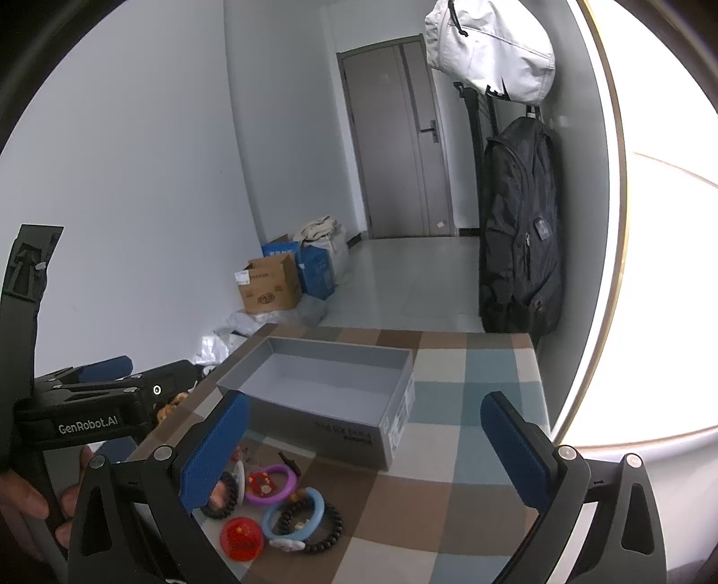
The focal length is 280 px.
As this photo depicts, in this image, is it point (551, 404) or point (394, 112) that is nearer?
point (551, 404)

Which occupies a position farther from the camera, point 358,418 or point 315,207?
point 315,207

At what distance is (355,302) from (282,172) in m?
0.956

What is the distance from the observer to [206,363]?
105.0 centimetres

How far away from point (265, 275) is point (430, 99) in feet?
6.650

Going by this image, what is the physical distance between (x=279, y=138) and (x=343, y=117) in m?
1.001

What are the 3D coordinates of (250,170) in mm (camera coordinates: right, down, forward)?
(-640, -778, 1283)

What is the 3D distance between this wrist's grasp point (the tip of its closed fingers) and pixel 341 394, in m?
0.183

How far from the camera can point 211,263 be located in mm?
1108

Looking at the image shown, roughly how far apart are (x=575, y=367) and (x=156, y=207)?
1357mm

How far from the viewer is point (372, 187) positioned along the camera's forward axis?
2.422 metres

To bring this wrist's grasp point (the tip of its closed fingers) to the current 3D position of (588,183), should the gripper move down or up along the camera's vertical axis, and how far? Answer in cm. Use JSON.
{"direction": "up", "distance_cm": 21.4}

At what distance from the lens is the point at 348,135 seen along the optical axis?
217.8cm

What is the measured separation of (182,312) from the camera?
983 mm

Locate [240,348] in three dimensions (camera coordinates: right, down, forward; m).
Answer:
(-0.212, 0.060, 0.429)

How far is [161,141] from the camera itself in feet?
2.435

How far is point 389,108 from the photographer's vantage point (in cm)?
196.6

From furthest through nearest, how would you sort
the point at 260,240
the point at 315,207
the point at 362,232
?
the point at 362,232 → the point at 315,207 → the point at 260,240

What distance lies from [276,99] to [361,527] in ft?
6.669

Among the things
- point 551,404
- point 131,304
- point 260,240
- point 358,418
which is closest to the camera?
point 358,418

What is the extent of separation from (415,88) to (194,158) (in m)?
1.931

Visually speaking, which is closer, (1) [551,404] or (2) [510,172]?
(2) [510,172]

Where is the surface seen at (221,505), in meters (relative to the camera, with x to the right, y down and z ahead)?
(-0.124, 0.164, 0.170)

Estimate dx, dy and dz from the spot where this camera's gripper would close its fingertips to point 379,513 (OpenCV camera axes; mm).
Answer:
(9, 117, 43)

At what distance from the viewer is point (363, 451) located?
0.201 meters

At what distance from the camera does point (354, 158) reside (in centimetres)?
228.5

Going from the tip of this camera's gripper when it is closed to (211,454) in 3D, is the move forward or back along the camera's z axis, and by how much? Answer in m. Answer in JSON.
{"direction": "back", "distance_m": 0.061}
